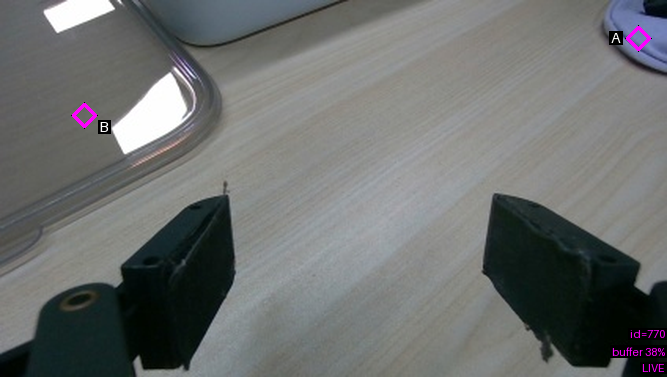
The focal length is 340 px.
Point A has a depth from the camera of 8.7 inches.
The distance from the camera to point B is 6.9 inches.
